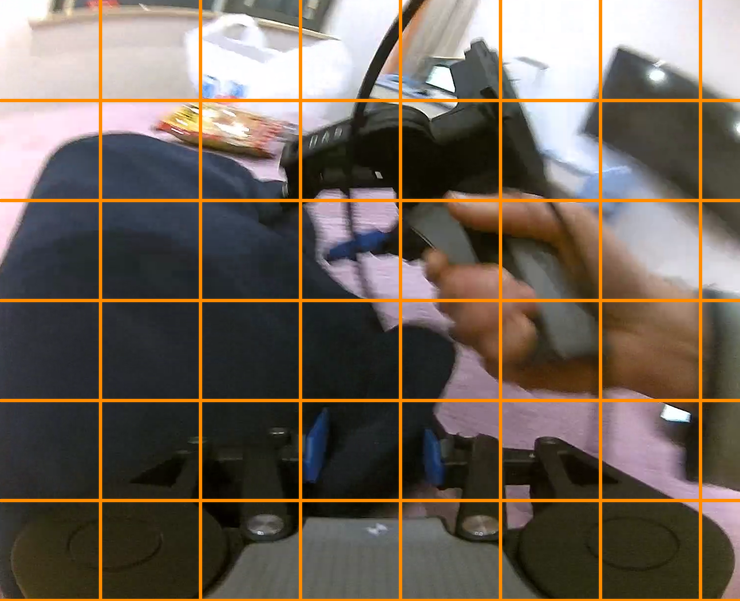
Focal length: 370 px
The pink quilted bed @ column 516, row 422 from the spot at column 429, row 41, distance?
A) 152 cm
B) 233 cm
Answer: B
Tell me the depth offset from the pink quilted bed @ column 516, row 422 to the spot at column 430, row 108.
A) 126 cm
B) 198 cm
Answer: A
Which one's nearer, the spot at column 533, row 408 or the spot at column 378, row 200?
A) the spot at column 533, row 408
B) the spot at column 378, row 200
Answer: A
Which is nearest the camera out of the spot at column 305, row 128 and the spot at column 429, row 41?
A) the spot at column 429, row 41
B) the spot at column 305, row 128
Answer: B
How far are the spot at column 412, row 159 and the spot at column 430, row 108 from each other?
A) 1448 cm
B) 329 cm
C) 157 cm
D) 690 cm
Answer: C
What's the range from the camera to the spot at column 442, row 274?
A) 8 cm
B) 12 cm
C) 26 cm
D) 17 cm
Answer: D
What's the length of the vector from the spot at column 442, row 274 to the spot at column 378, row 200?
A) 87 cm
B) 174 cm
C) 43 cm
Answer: C
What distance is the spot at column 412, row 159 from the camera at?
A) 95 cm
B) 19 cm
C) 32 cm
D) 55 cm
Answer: B
